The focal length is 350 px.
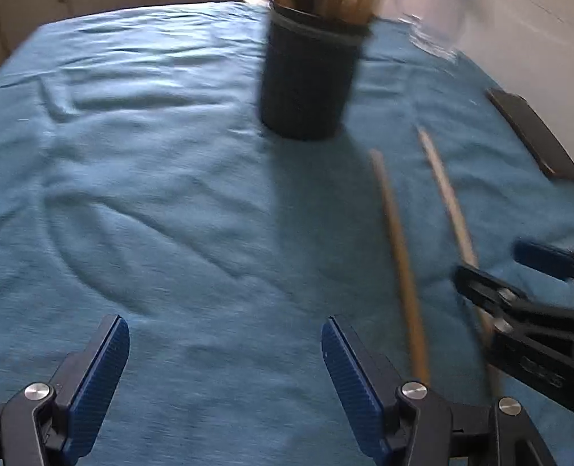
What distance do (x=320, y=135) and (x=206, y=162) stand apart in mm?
90

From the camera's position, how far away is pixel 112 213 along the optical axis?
193 mm

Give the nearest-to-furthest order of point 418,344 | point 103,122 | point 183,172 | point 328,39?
point 418,344 → point 328,39 → point 183,172 → point 103,122

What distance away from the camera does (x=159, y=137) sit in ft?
0.792

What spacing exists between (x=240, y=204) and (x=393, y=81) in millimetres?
258

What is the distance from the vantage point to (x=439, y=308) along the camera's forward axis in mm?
190

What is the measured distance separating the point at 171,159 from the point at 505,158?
32.0cm

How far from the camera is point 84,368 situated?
7.6 centimetres

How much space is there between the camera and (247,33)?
0.388 meters

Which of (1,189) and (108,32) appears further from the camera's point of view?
(108,32)

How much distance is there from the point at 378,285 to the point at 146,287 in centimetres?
12.7

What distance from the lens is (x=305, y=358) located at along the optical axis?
0.529 ft

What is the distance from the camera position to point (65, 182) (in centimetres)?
20.2

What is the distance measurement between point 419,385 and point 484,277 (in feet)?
0.390

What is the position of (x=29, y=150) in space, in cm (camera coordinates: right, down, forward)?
(-19.8, -6.6, 21.5)

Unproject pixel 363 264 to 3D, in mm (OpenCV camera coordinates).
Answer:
(45, 18, 201)

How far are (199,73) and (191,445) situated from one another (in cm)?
31.0

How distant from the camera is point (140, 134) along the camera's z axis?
0.792 ft

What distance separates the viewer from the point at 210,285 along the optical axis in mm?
177

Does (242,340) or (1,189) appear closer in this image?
(242,340)

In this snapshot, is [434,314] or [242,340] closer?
[242,340]

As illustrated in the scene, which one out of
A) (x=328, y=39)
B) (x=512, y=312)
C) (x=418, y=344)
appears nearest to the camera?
(x=512, y=312)

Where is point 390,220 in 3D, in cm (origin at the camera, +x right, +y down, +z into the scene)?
(6.8, -0.8, 22.2)
